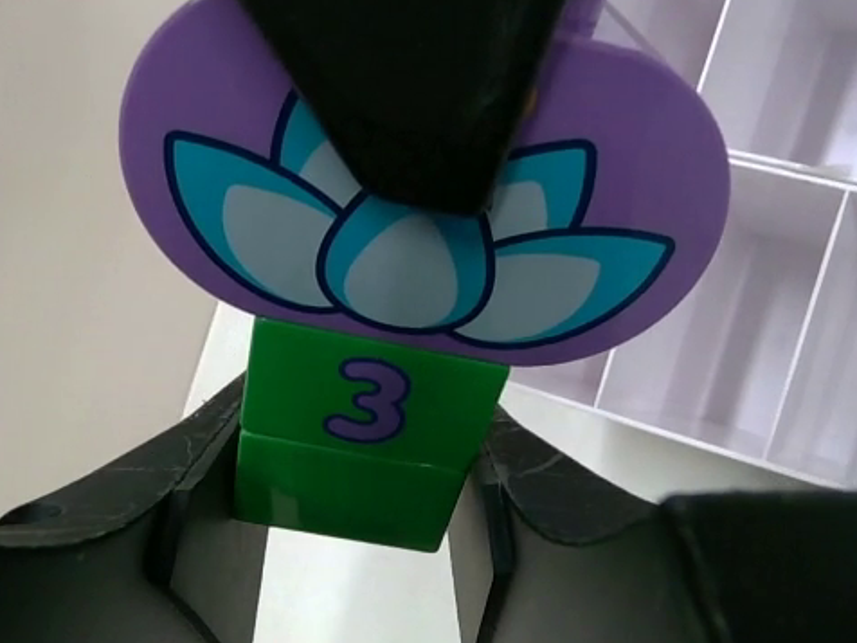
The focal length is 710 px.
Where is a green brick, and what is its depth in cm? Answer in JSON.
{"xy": [299, 400], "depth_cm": 9.7}
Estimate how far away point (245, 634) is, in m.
0.12
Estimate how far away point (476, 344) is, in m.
0.09
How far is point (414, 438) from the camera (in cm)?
9.9
